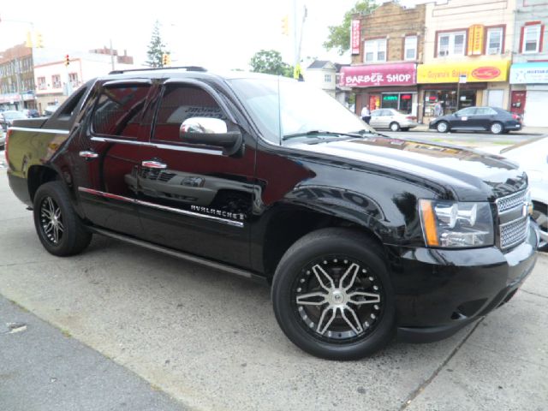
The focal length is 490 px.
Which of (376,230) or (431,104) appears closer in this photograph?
(376,230)

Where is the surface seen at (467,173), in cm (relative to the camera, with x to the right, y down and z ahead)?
(114, -19, 286)

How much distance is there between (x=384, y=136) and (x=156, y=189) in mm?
1949

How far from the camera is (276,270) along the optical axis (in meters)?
3.06

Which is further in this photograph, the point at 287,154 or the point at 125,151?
the point at 125,151

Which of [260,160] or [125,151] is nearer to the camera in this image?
[260,160]

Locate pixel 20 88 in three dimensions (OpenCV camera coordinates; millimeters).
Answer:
(-38465, -17768, 73938)

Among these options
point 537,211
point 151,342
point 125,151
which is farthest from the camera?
point 537,211

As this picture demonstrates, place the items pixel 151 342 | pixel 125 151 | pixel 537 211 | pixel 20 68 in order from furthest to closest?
1. pixel 20 68
2. pixel 537 211
3. pixel 125 151
4. pixel 151 342

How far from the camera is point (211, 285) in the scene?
4246 millimetres

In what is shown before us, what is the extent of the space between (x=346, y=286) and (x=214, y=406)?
1.01 metres

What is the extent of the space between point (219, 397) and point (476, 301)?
1492 mm

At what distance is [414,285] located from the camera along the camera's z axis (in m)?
2.65

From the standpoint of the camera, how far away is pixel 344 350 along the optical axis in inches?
116

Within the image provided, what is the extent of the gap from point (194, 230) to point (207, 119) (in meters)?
0.86

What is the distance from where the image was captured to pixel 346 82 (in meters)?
34.3

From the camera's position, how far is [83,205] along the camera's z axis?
14.8 feet

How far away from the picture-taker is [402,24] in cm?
3209

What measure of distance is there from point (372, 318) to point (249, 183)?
1155 millimetres

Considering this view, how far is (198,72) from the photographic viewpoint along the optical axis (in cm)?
375

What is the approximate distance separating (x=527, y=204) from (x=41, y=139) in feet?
14.4

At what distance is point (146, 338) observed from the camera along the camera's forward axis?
3285 millimetres

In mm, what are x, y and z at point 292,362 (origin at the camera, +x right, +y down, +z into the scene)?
(114, 970, 3002)
